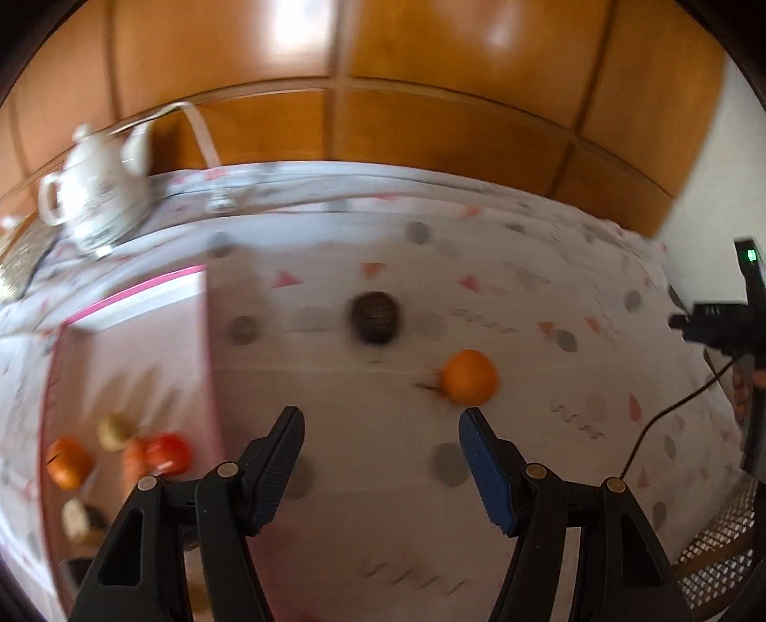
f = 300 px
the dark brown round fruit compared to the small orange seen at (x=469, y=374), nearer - The small orange
